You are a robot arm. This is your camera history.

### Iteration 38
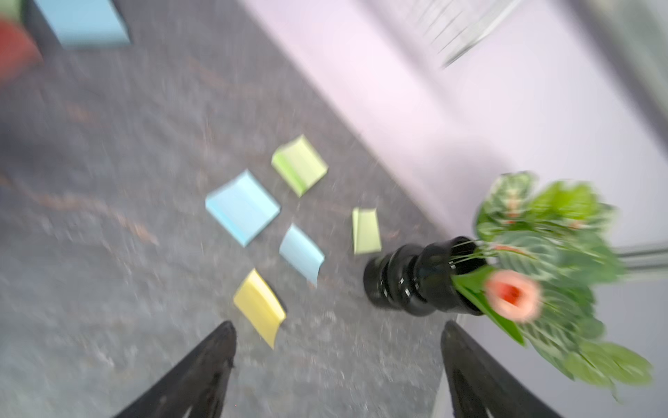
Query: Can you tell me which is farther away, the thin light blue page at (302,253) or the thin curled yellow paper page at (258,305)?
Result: the thin light blue page

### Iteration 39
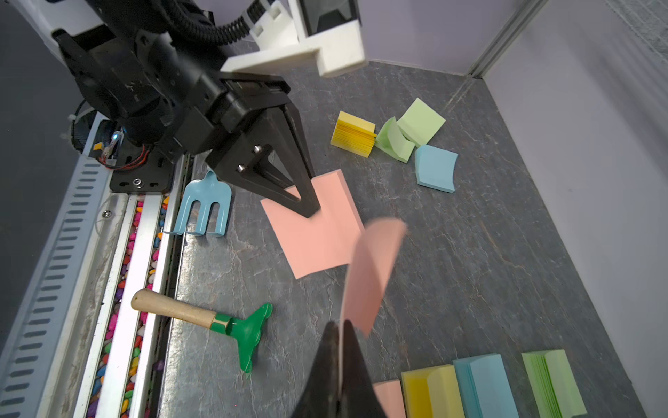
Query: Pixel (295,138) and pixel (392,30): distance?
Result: 55.9 cm
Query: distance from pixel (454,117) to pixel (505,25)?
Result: 28.9 cm
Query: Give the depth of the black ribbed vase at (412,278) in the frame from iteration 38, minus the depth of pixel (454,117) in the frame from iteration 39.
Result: -22.2 cm
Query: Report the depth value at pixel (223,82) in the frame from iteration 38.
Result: 42.3 cm

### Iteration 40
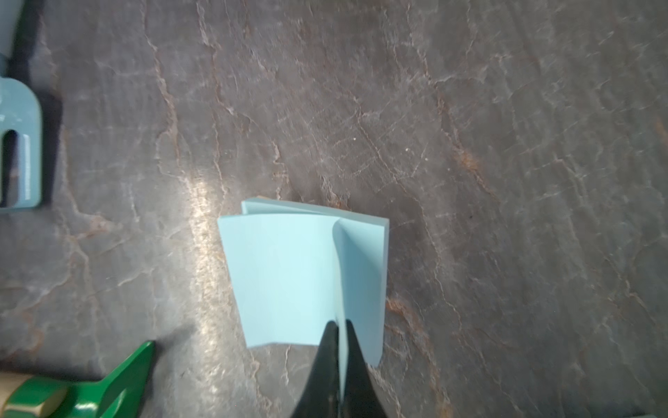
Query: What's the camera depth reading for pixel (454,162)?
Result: 17.2 cm
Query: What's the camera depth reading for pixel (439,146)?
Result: 17.3 cm
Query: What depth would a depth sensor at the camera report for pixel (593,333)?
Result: 16.8 cm

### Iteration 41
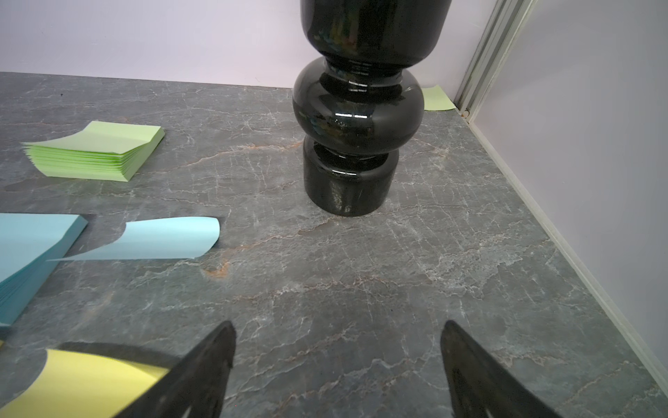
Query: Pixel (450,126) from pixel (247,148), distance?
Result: 29.0 cm
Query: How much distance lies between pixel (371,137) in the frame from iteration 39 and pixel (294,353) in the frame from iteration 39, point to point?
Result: 33.4 cm
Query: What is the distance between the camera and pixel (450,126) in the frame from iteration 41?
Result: 35.2 cm
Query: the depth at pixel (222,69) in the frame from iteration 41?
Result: 37.0 cm
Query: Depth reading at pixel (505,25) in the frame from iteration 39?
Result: 61.3 cm
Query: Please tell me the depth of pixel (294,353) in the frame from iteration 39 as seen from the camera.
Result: 29.6 cm
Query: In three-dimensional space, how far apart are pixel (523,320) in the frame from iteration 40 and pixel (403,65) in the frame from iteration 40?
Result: 19.2 cm
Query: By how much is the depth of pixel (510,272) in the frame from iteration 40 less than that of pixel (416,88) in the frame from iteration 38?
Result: 26.0 cm
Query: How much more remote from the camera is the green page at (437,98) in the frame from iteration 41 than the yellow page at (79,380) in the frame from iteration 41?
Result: 26.4 cm
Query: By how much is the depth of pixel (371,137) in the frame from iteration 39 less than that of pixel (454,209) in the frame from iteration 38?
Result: 9.8 cm
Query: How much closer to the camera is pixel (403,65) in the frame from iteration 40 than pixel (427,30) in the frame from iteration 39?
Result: 41.3 cm
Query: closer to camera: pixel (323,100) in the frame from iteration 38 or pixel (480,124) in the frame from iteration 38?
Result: pixel (480,124) in the frame from iteration 38
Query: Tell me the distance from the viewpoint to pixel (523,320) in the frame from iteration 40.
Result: 16.5 cm
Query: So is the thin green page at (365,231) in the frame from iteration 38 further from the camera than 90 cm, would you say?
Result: no
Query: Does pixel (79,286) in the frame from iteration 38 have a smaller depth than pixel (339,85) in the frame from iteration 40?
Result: no
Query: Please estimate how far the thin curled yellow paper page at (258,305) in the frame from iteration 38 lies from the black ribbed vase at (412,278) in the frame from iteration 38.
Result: 22.5 cm
